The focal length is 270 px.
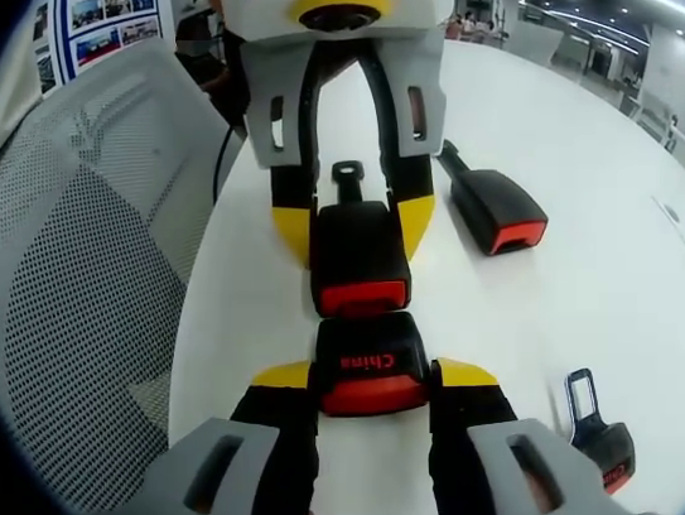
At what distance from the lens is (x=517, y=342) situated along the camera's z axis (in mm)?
132

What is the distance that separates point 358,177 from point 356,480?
0.716 ft

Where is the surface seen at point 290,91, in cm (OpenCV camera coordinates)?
(-2.4, -7.3, 10.1)

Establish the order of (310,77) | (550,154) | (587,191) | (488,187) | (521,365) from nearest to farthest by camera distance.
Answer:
1. (310,77)
2. (521,365)
3. (488,187)
4. (587,191)
5. (550,154)

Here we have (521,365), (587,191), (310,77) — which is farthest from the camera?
(587,191)

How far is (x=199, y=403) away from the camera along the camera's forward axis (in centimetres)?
12.4

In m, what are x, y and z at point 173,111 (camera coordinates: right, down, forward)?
(-0.186, -0.153, 0.214)

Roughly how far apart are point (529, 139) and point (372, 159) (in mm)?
232

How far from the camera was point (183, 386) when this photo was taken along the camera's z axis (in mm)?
130

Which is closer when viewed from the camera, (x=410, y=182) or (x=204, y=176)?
(x=410, y=182)

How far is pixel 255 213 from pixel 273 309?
0.098 m

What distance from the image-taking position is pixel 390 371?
0.356 feet

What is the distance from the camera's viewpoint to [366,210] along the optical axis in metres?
0.163

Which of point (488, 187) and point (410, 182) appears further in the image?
point (488, 187)

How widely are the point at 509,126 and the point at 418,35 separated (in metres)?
0.304

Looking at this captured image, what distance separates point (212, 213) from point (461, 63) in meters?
0.722

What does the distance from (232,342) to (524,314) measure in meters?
0.187

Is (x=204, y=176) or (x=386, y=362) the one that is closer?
(x=386, y=362)

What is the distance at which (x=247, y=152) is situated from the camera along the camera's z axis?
296 millimetres

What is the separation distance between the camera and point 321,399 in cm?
10.7

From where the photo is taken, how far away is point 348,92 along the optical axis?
39.7cm

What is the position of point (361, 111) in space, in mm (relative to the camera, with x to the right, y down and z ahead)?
(23, -203, 334)

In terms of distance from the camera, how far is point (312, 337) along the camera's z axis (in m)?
0.150
